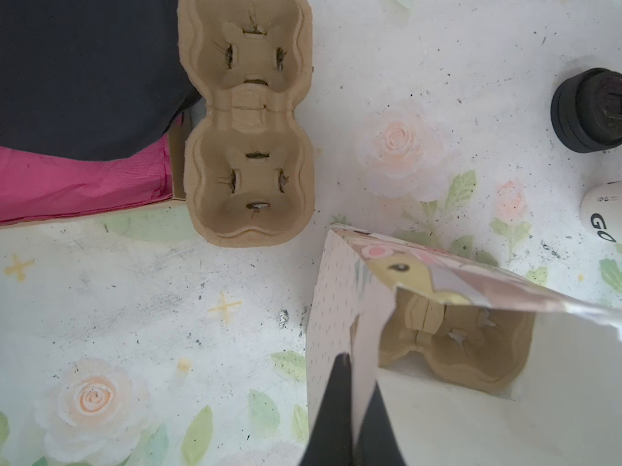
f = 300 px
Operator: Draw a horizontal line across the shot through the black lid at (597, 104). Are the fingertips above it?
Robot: No.
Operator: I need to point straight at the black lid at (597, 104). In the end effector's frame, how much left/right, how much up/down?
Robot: It's 27.4 cm to the right and 2.5 cm up in the gripper's frame.
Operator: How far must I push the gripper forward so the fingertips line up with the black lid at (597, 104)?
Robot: That'd be 27.9 cm.
